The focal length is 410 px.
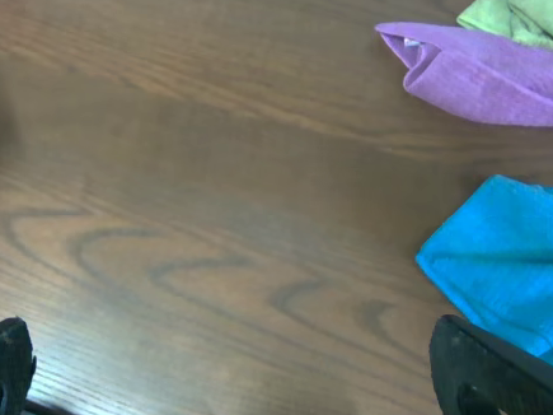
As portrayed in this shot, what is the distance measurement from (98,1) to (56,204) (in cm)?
31.9

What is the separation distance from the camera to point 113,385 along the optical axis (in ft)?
1.320

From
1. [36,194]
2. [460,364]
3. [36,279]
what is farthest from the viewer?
[36,194]

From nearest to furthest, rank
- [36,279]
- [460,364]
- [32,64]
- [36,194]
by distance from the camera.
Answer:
[460,364]
[36,279]
[36,194]
[32,64]

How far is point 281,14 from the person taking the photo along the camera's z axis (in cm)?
58.7

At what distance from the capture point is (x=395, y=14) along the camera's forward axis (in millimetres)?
602

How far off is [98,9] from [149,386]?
513mm

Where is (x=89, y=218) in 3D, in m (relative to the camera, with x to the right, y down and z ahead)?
(-0.218, 0.013, 0.459)

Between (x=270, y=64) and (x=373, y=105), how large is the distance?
146 millimetres

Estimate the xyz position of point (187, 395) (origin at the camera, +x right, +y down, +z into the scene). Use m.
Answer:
(-0.089, 0.187, 0.406)

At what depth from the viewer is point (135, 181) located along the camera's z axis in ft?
1.574

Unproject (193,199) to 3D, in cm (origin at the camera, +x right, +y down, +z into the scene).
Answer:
(-9.8, -1.0, 47.9)

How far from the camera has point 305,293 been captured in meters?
0.453

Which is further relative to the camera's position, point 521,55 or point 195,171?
point 521,55

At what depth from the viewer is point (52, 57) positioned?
0.531 metres

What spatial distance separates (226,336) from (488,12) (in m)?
0.546

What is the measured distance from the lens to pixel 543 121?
1.759 ft

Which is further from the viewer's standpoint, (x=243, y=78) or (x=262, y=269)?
(x=243, y=78)

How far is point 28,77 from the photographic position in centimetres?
51.7

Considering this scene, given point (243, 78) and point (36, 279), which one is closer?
point (36, 279)

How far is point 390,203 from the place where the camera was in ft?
1.638

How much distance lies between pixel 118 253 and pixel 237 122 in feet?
0.709

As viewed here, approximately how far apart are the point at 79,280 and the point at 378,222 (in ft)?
1.123
